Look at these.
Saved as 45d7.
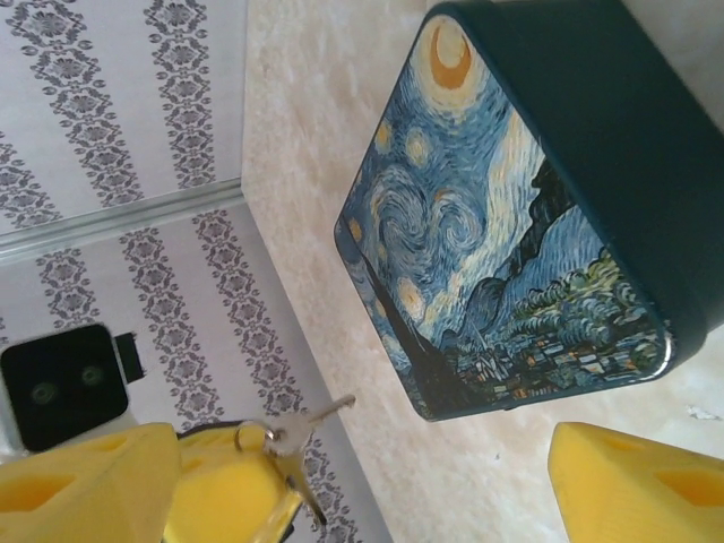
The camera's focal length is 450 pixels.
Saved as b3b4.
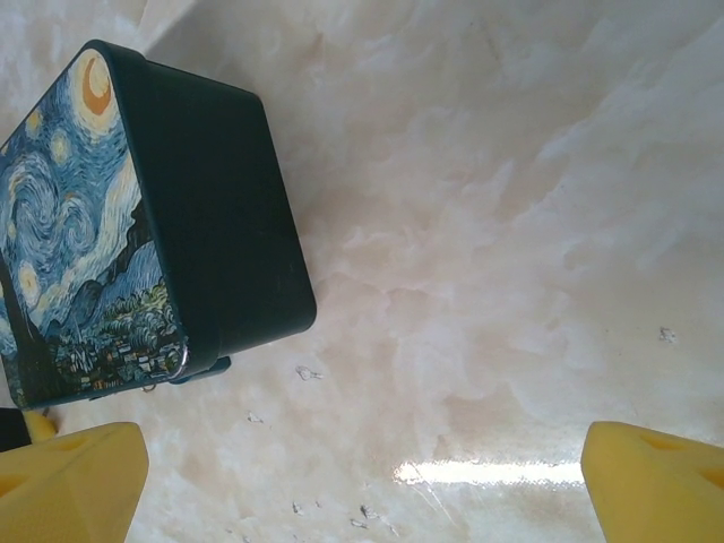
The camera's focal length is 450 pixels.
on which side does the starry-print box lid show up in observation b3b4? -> left
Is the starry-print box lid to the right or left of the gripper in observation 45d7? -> right
